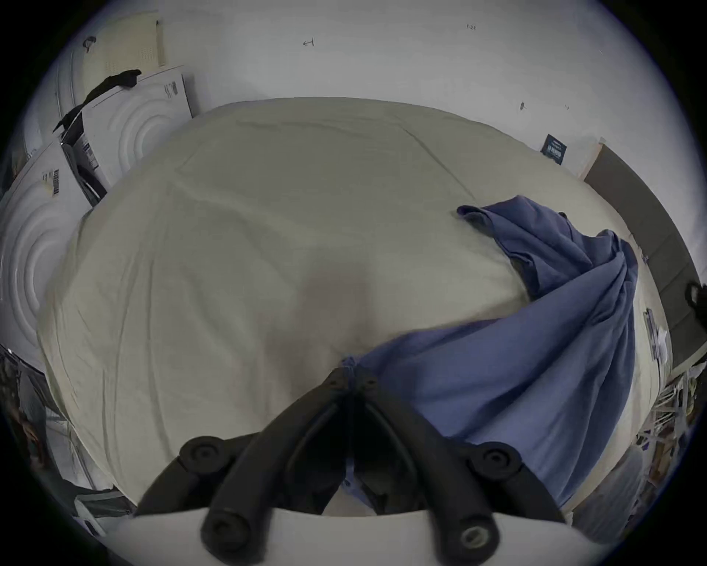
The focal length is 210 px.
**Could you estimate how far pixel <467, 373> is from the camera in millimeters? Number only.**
113

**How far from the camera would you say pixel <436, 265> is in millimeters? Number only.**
163

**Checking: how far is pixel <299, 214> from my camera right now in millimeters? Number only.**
184

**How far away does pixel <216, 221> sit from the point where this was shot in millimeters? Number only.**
178

